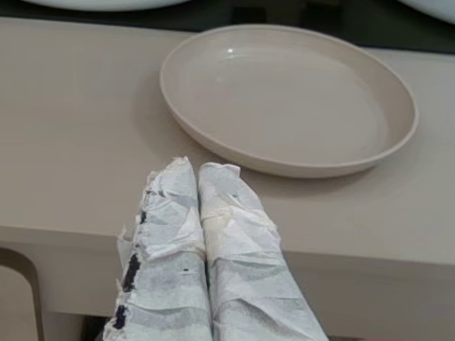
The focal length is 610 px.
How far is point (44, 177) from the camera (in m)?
0.419
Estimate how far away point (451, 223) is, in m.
0.410
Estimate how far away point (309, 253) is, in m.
0.382
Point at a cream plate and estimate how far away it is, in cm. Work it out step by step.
Position in the image: (283, 97)
Edge pixels: (161, 75), (415, 128)
Size in the image = √((415 − 161)² + (128 − 75)²) = 259 px
Physical size ≈ 19.5 cm
Distance from the camera = focal length × physical size ÷ size in the image = 610 × 19.5 ÷ 259 = 45.9 cm
